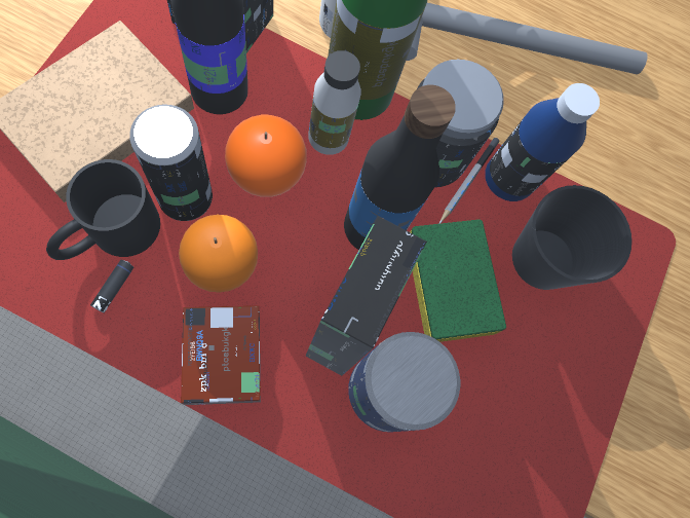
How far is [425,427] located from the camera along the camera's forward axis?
1.496 feet

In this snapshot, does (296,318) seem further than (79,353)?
No

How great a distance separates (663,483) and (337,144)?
0.447m

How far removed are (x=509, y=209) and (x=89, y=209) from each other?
416 mm

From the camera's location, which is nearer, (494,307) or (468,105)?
(468,105)

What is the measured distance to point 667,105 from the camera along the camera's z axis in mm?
700

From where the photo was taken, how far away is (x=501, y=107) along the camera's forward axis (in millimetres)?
532

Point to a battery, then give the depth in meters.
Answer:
(112, 286), 0.550 meters

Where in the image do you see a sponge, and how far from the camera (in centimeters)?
(457, 282), 57.5 centimeters

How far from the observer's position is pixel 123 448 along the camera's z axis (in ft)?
4.360

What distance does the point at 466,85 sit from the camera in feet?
1.750

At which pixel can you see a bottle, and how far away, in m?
(335,103), 0.539 m

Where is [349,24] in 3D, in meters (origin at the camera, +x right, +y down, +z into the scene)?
(0.004, -0.199, 0.514)

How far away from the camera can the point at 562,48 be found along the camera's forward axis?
0.680 m

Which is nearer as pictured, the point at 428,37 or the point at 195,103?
the point at 195,103

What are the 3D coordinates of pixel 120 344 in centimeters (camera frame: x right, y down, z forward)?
(-20.5, 7.8, 54.9)

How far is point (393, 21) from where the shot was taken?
494mm

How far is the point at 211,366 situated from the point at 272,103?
0.931ft

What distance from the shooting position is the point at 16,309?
1.794 feet

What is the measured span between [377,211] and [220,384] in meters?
0.202
